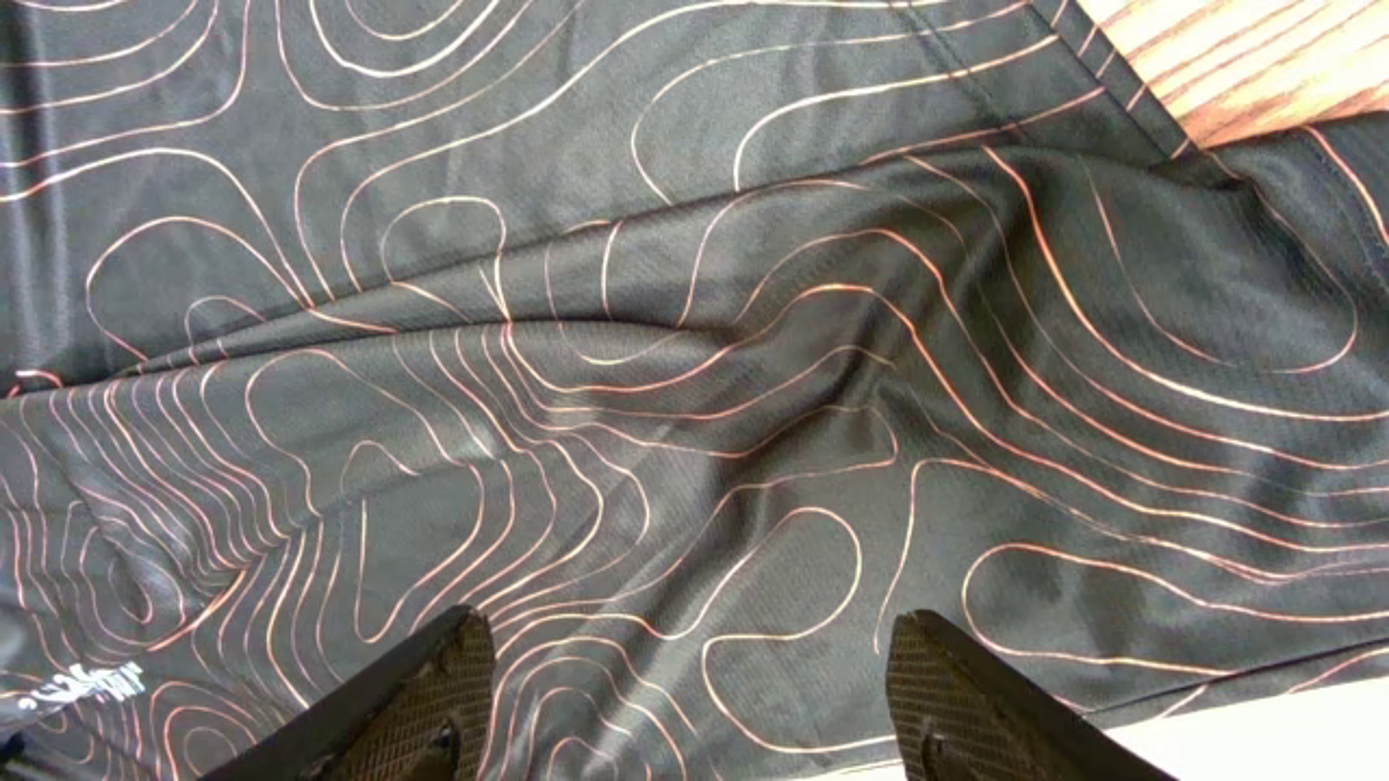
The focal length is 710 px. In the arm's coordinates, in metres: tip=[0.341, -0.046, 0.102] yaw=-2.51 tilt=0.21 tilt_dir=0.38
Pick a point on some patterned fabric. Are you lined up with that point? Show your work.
Patterned fabric: pixel (706, 328)
Going straight down, the gripper lands at: (771, 371)
Gap right in the picture ~ -0.019 m
Gap up in the picture ~ 0.011 m
Picture right, in the arm's axes = (cos(yaw), sin(yaw)) = (cos(-2.51), sin(-2.51)) = (-0.807, -0.590)
Picture up, in the arm's axes = (-sin(yaw), cos(yaw)) = (0.590, -0.807)
Move = gap right * picture right + gap up * picture up = -0.019 * (-0.807, -0.590) + 0.011 * (0.590, -0.807) = (0.022, 0.002) m
Target = tip + move = (0.341, -0.046) + (0.022, 0.002) = (0.363, -0.044) m
Length of the move = sqrt(0.022**2 + 0.002**2) = 0.022 m
Lined up (within 0.02 m)? 0.022 >= 0.02, so no
